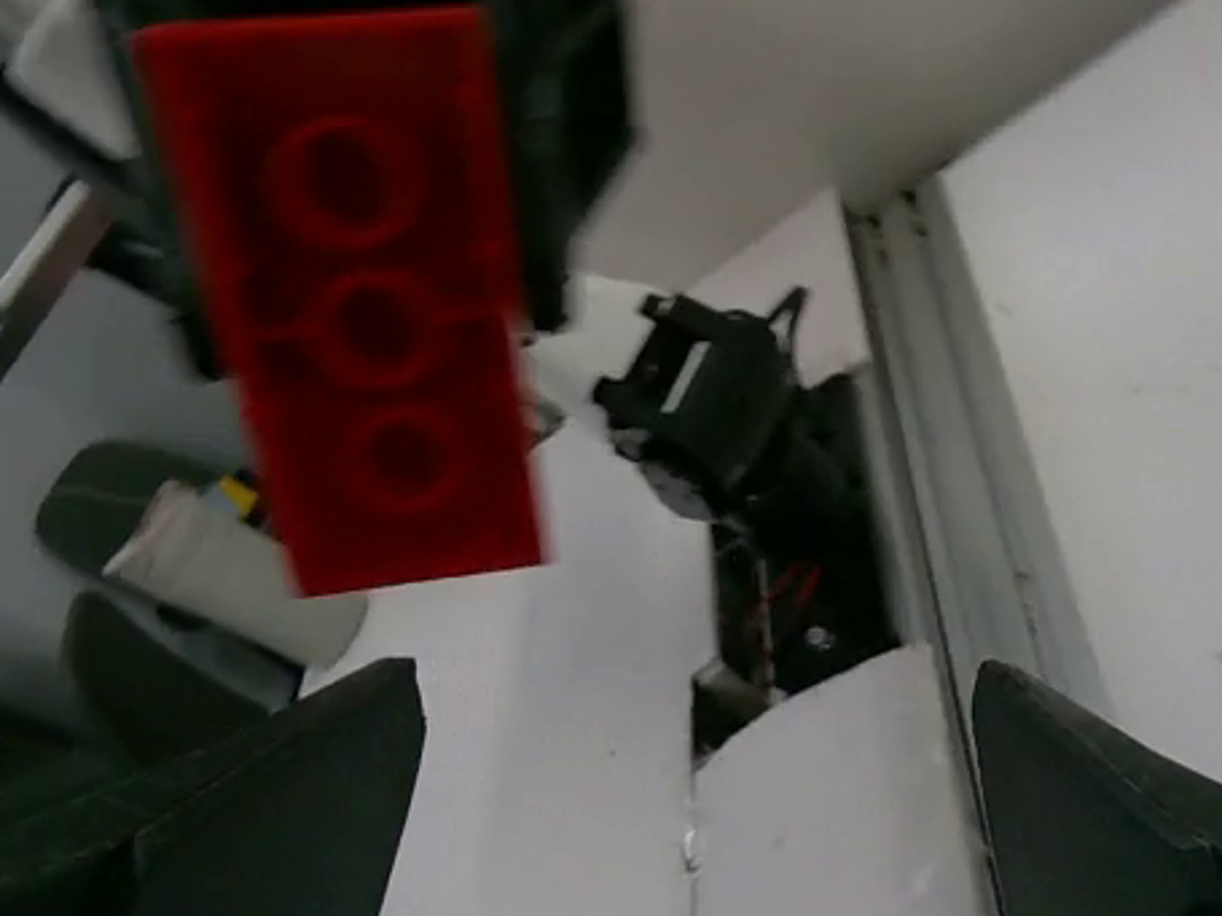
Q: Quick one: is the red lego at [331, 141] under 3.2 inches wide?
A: Yep
